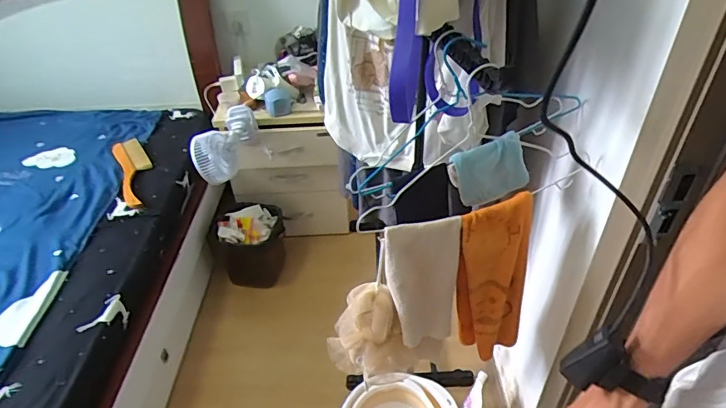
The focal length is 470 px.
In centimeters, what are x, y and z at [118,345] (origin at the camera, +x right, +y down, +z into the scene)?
(-60.2, 34.8, 115.5)

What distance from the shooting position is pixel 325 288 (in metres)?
1.79

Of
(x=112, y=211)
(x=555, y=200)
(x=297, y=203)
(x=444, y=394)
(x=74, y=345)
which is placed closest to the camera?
(x=555, y=200)

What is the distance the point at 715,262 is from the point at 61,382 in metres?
1.16

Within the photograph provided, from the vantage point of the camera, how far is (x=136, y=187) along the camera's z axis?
5.003 feet

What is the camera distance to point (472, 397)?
3.736 ft

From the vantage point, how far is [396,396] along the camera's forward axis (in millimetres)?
1275

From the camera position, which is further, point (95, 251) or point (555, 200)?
point (95, 251)

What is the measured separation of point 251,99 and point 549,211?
1052 mm

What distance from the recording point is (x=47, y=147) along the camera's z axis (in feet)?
5.46

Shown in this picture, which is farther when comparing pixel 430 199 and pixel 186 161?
pixel 186 161

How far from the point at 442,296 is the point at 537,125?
0.34 m

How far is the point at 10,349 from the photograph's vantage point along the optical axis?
1.04 metres

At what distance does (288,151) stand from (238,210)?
1.021 feet

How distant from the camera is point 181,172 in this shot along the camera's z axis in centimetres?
157.9

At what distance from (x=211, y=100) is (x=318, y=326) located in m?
0.90

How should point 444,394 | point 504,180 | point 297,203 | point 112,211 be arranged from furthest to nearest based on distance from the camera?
point 297,203, point 112,211, point 444,394, point 504,180

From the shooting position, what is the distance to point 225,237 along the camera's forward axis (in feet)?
5.23

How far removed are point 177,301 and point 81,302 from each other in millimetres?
349

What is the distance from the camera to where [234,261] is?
1689mm

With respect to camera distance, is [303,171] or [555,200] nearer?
[555,200]

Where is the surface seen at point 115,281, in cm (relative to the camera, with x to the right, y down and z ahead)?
(-65.2, 20.5, 123.4)

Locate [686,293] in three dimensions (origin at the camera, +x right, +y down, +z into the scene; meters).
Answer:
(0.296, 0.082, 0.429)
